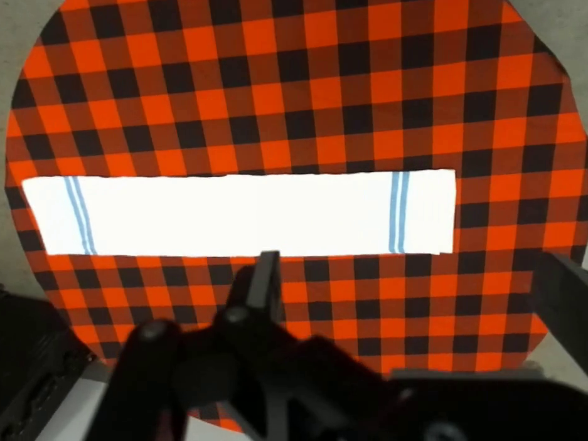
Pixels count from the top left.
the white cloth overall length	67.0 cm
the white cloth z-depth	72.0 cm
